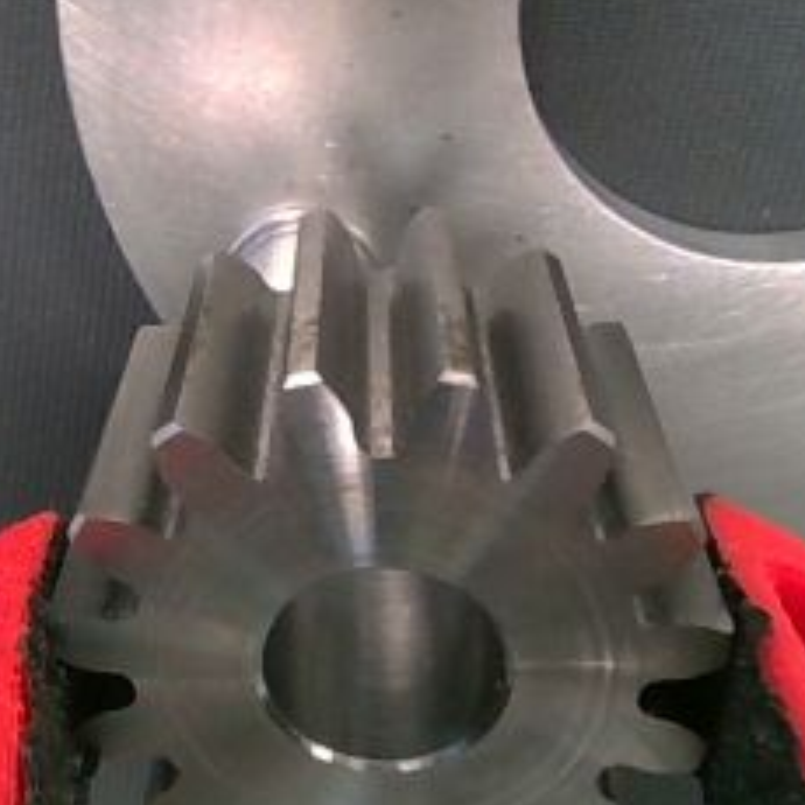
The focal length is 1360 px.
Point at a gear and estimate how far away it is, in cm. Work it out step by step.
Pixel: (390, 554)
Endpoints: (88, 480), (727, 654)
Span in the image = √((727 − 88)² + (654 − 480)²) = 662 px
Physical span ≈ 4.0 cm
Depth = focal length × physical span / span in the image = 1360 × 4.0 / 662 = 8.2 cm
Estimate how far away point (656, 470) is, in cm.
8.2
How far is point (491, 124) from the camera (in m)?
0.12
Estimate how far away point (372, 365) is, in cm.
8.6
